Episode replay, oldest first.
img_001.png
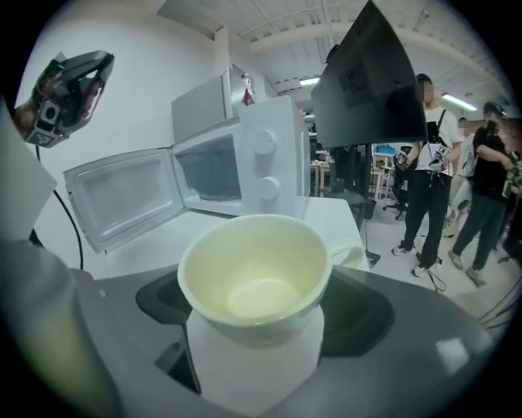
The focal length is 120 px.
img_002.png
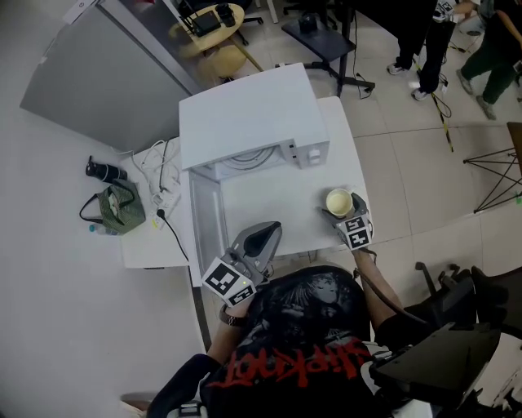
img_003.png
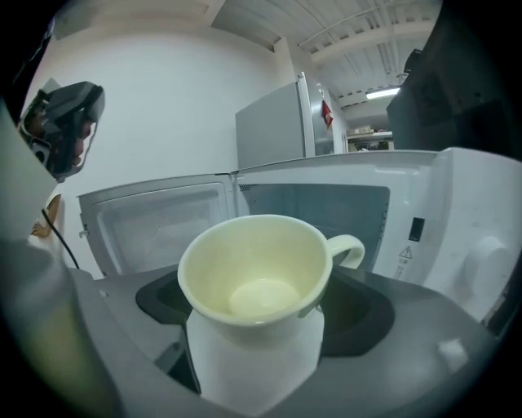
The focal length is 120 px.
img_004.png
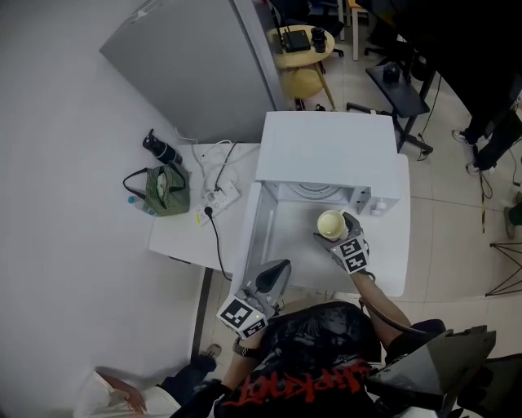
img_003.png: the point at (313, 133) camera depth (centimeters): 47.2
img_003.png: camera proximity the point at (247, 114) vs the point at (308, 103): point at (308, 103)
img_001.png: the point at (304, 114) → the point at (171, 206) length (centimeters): 313.4
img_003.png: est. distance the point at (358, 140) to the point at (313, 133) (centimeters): 272.3
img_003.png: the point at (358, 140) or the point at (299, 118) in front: point at (299, 118)
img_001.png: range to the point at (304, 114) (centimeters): 233.6
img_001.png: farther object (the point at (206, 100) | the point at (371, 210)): point at (371, 210)
